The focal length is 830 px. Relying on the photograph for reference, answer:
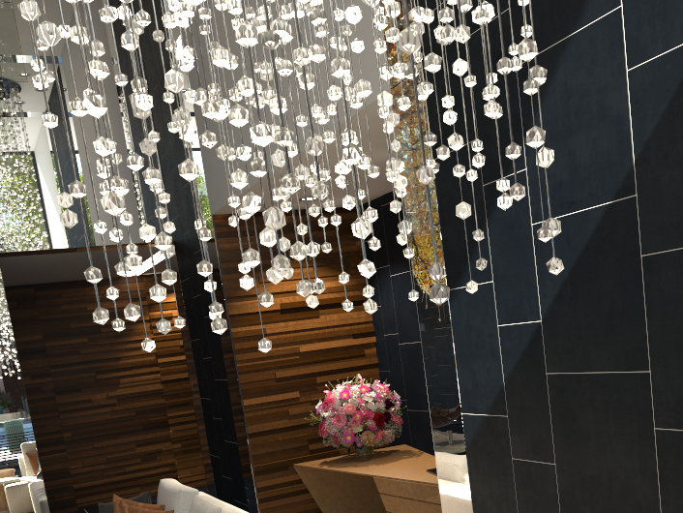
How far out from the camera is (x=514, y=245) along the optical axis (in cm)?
332

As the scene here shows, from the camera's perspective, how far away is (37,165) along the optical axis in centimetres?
793

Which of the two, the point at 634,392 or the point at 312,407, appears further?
the point at 312,407

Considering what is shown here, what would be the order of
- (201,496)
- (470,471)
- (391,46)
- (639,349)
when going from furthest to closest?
(201,496) > (391,46) > (470,471) > (639,349)

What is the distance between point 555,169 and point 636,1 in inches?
23.2

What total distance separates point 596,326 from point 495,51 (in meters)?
1.13

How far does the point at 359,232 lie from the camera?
79.8 inches

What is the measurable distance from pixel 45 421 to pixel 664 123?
365 inches

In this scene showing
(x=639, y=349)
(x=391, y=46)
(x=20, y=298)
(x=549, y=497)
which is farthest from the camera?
(x=20, y=298)

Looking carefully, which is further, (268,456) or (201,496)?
(268,456)

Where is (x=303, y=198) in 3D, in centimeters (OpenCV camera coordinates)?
(-29, -42, 689)

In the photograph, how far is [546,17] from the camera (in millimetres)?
3095

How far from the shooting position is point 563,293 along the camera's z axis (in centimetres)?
305

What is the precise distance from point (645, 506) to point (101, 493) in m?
9.02

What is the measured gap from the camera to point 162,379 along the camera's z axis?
10.9m

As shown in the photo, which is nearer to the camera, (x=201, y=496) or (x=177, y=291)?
(x=201, y=496)

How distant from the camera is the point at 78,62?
8.21 meters

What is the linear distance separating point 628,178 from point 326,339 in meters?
4.76

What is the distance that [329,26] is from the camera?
15.4 feet

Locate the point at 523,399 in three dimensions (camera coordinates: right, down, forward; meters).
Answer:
(0.73, 0.56, 3.30)

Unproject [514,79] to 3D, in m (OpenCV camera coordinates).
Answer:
(0.64, -0.63, 3.28)

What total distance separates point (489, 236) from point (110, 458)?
8.29m

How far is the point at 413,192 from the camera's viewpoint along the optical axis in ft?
13.2
